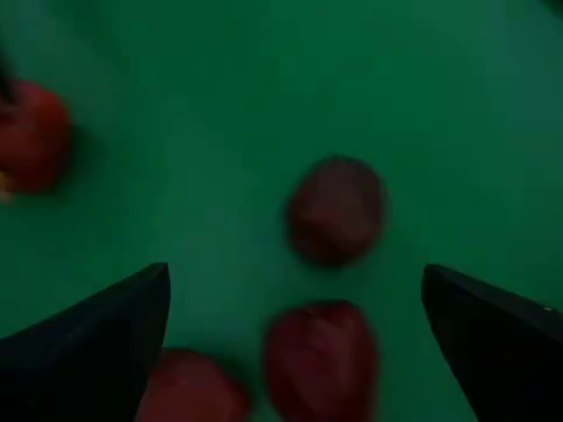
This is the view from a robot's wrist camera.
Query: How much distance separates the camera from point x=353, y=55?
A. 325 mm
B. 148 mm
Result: A.
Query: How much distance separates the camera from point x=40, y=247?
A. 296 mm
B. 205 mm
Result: A.
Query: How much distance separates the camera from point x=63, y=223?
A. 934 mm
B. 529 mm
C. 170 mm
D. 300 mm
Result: D.
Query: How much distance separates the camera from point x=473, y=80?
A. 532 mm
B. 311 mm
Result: B.
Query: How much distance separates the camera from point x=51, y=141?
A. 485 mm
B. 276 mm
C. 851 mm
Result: B.
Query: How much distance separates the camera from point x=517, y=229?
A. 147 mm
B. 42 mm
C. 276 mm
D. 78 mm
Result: C.
